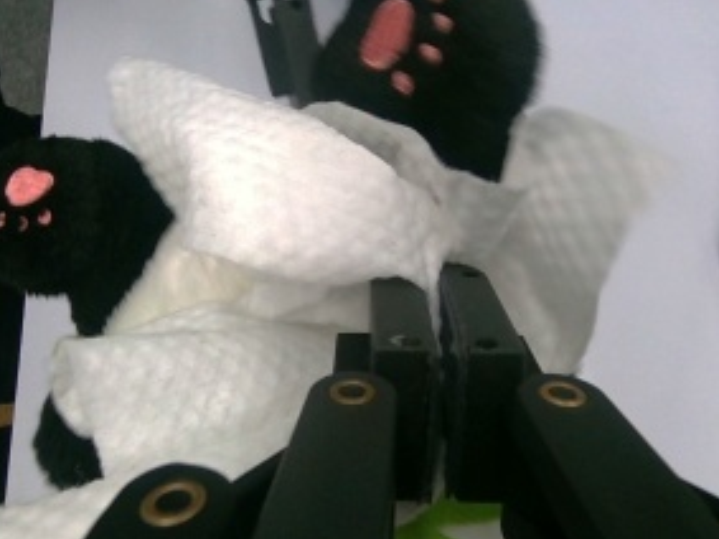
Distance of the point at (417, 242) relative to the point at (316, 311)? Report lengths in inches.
1.0in

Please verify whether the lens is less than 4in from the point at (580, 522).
Yes

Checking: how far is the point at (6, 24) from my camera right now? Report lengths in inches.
43.3in

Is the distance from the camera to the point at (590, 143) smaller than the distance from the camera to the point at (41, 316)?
Yes

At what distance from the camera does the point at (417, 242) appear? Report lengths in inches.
4.1in

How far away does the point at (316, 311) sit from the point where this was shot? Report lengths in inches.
4.4in

